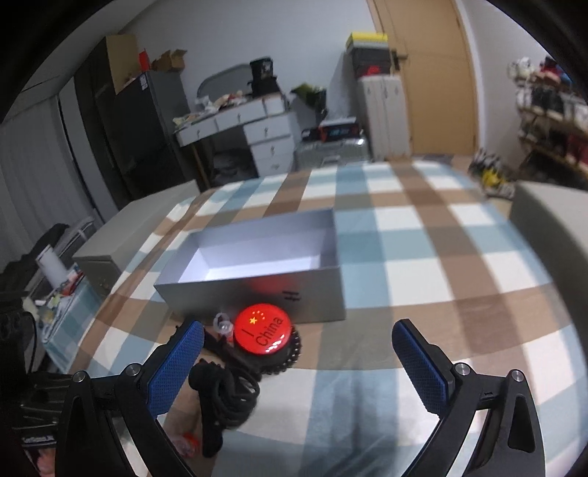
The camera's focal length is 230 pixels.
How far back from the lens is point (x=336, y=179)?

It's about 0.465 metres away.

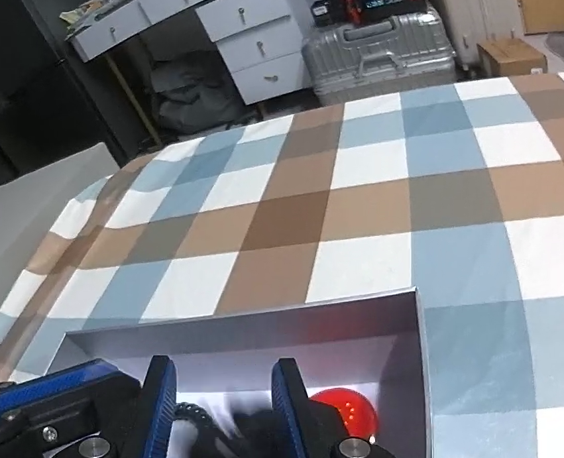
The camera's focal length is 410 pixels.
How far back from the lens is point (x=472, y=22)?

It's about 1.179 metres away.

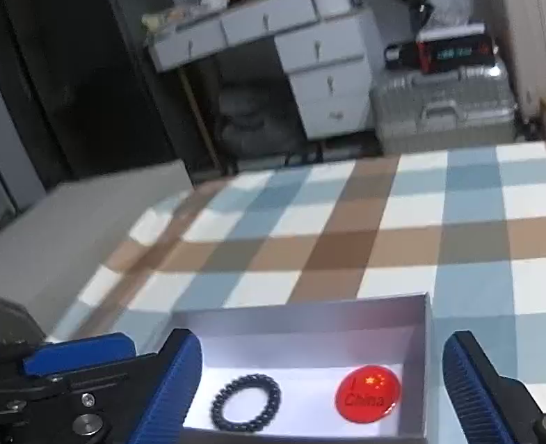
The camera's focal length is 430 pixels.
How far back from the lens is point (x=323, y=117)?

It's about 1.720 metres away.

